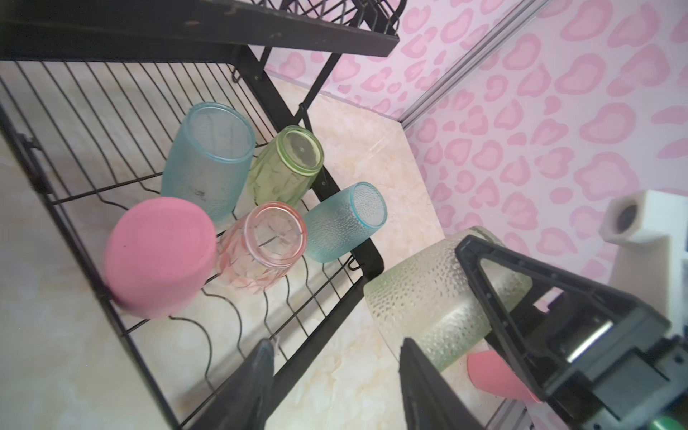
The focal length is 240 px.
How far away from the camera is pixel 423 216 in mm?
617

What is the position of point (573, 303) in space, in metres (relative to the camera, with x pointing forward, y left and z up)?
(0.128, -0.127, -0.044)

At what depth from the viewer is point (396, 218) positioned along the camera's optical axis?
0.548m

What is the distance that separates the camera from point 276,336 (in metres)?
0.282

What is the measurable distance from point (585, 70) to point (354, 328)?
64.9 centimetres

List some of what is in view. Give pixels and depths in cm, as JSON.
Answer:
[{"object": "dimpled yellow-green cup", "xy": [427, 298], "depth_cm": 16.0}]

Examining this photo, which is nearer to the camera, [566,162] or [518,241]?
[566,162]

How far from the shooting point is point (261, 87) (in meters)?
0.391

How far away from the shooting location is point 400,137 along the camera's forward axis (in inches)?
28.00

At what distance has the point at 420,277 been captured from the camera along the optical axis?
0.169m

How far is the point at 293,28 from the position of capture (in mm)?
138

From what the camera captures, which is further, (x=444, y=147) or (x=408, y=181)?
(x=444, y=147)

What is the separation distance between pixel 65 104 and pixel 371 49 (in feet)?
1.064

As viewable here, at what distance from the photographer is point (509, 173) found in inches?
23.11

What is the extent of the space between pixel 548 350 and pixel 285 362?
248mm

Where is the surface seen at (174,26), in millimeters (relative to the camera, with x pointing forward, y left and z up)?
(98, 66, 72)

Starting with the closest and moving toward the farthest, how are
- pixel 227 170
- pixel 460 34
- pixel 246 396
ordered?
pixel 246 396 < pixel 227 170 < pixel 460 34

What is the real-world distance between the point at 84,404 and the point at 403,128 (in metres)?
0.846
